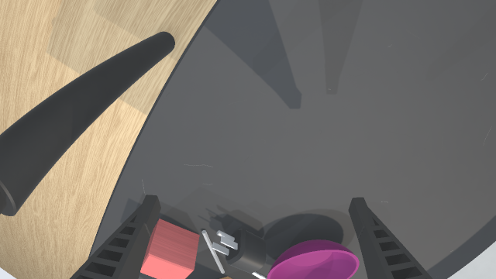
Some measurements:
Question: Where along the depth axis is the bowl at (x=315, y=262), counting from the camera? Use centimeters. Tell me briefly.
Answer: 26.2 cm.

Question: which direction should the robot hand go, and how much, to face the driver bit straight on
Use centimeters. Tell me briefly.
Answer: Just 4.2 cm to the left and 12.5 cm down.

Question: How far do the fingertips need to slide left or right to match up with the bowl? Use centimeters. Tell me briefly.
Answer: Roughly 7.0 cm to the right.

Question: From the wrist cam's point of view, where is the block at (x=170, y=252) relative to the gripper's aim, horizontally and vertically? Use centimeters. Tell me briefly.
Answer: Approximately 7.2 cm to the left and 8.9 cm down.

Question: Which of point (x=340, y=80) or point (x=152, y=272) is nearest the gripper's fingertips? Answer in a sentence.
Answer: Point (x=340, y=80) — that one's closer.

Question: What would it take, sideways and vertically, for the arm to point at point (x=263, y=146)? Use centimeters. Answer in a sentence.
Answer: That's 0.6 cm to the right and 0.2 cm up.

